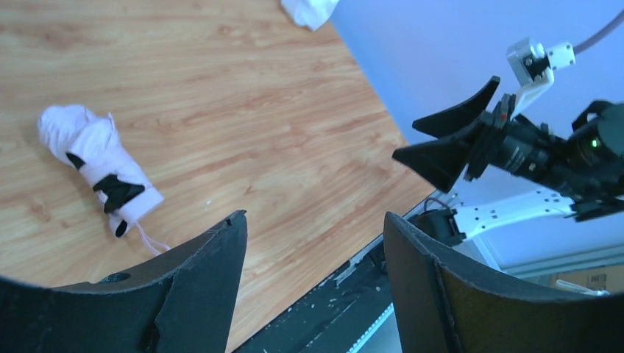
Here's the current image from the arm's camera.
Which is further off, point (284, 20) or point (218, 184)?
point (284, 20)

please estimate depth for point (182, 59)
Give it in cm. Leave out the unit.
59.9

Depth-wise, how much farther is point (380, 16) than point (325, 257)? Give it in cm. Leave out the unit.
28.1

